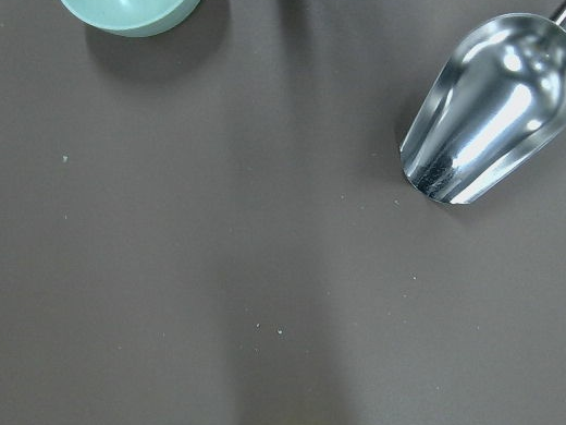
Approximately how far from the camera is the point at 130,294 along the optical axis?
440 millimetres

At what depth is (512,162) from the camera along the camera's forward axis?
0.370 metres

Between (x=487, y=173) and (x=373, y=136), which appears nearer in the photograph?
(x=487, y=173)

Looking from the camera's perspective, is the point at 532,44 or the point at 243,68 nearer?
the point at 532,44

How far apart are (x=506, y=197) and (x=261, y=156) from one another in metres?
0.201

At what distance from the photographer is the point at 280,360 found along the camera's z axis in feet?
1.357

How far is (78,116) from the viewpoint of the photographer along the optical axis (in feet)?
1.514

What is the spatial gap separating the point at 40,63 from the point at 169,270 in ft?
0.750

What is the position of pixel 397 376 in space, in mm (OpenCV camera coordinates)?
(91, 130, 396)

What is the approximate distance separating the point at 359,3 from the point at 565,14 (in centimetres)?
15.8

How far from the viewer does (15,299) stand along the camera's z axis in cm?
45.9

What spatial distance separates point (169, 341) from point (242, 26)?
279 mm

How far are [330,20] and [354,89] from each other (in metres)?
0.064

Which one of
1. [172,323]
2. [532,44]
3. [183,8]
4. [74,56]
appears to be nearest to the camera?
[532,44]

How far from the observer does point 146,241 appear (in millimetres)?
441

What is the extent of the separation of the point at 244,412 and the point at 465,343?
0.187m

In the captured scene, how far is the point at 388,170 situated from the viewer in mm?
410

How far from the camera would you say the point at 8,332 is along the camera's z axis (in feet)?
1.501

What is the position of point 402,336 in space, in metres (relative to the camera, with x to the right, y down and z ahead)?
(0.095, 0.099, 0.398)

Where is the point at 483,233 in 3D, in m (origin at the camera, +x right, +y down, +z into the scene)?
(0.159, 0.017, 0.393)

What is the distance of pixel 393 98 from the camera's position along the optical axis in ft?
1.357

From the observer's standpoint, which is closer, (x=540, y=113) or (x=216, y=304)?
(x=540, y=113)

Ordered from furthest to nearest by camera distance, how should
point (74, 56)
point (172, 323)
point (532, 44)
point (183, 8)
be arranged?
1. point (74, 56)
2. point (172, 323)
3. point (183, 8)
4. point (532, 44)
